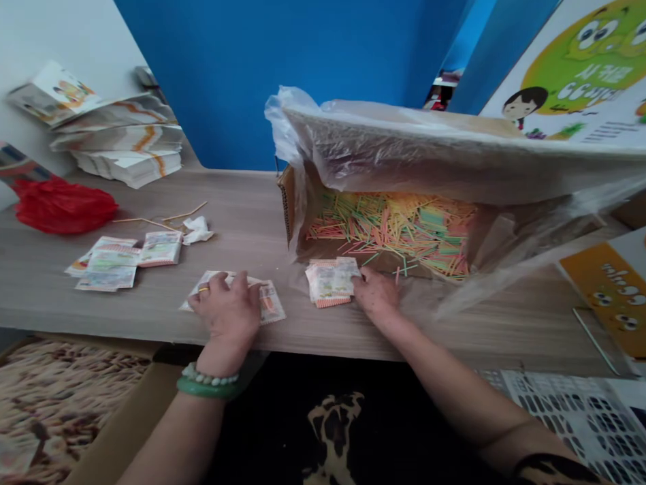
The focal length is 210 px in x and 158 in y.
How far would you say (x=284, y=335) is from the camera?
1.163 feet

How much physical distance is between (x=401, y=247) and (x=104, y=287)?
56.1cm

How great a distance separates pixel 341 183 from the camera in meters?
0.228

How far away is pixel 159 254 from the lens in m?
0.433

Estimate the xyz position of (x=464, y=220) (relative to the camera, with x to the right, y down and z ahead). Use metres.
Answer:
(0.323, -0.067, 0.476)

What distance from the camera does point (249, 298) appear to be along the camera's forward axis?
328mm

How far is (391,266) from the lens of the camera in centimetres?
45.1

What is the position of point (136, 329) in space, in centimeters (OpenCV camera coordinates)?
(-31.5, 19.5, 36.8)

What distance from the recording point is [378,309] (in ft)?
1.034

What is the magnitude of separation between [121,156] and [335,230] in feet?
1.959

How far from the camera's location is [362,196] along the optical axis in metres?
0.508

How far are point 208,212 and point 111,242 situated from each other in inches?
7.98

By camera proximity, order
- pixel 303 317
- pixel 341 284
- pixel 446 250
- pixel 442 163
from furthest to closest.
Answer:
pixel 446 250 > pixel 341 284 > pixel 303 317 > pixel 442 163

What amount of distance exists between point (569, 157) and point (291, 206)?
28.5cm

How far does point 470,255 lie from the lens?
0.457m

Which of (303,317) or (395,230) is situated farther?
(395,230)

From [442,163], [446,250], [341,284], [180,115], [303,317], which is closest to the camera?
[442,163]

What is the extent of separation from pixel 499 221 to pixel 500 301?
260mm

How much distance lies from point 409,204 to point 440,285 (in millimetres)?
239

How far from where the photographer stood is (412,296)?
411mm

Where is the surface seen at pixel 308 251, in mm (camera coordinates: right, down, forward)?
(-29, 27, 460)

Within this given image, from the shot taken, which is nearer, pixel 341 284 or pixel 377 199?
pixel 341 284
